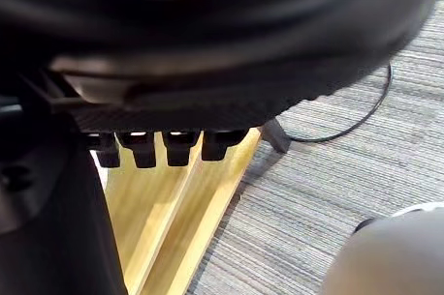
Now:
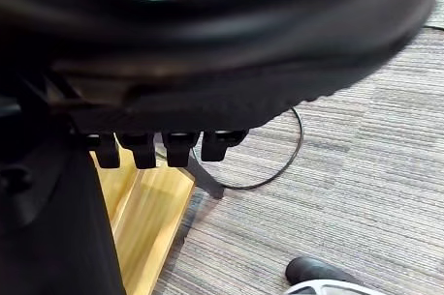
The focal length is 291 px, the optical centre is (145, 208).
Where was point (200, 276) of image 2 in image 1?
[255, 234]
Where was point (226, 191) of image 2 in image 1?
[292, 143]
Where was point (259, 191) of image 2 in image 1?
[332, 144]
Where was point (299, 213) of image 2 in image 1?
[377, 170]
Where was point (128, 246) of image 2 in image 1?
[183, 201]
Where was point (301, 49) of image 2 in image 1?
on the gripper
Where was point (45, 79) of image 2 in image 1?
on the gripper
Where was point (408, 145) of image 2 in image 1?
out of view
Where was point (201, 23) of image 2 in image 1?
on the gripper
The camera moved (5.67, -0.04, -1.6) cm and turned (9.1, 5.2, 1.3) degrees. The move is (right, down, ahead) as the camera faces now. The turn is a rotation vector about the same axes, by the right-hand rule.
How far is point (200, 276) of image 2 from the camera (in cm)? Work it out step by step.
Match in image 1: (255, 234)
Lens distortion: small
Without the rotation = (255, 234) rotated by (-9.1, -5.2, -1.3) degrees = (229, 278)
Shift in x = 229 - 200 = 29 px
Pixels from centre = 229 - 145 = 84 px
Depth = (focal length × move right - pixels from centre × move ahead) / shift = (291 × 5.67 - 84 × (-1.6)) / 29 = (1649.97 - (-134.4)) / 29 = 1784.37 / 29 = 61.5 cm
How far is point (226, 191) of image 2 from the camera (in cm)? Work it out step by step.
Match in image 1: (292, 143)
Lens distortion: small
Without the rotation = (292, 143) rotated by (-9.1, -5.2, -1.3) degrees = (256, 189)
Shift in x = 256 - 226 = 30 px
Pixels from centre = 256 - 145 = 111 px
Depth = (focal length × move right - pixels from centre × move ahead) / shift = (291 × 5.67 - 111 × (-1.6)) / 30 = (1649.97 - (-177.6)) / 30 = 1827.57 / 30 = 60.9 cm
